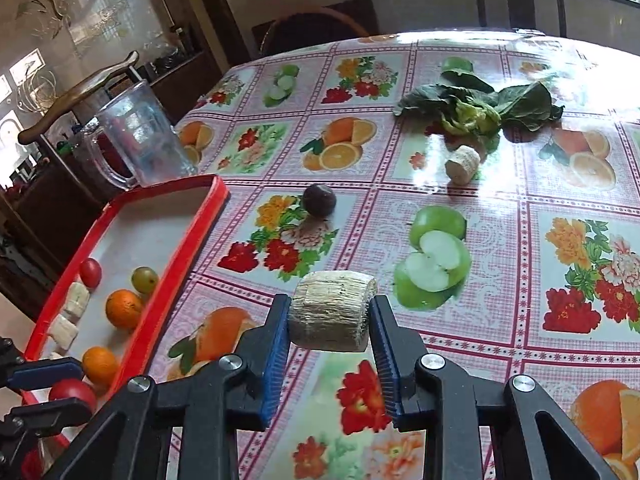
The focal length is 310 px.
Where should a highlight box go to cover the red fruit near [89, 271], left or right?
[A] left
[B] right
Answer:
A
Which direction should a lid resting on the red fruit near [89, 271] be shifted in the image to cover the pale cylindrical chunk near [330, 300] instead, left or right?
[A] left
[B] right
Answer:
B
